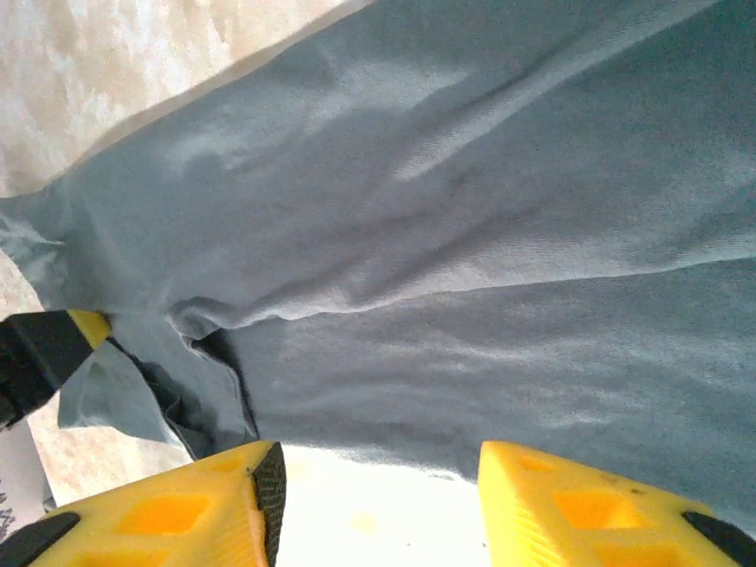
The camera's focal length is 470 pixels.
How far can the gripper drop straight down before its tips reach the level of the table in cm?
11.8

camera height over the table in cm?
18.3

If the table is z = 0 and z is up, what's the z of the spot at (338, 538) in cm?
0.0

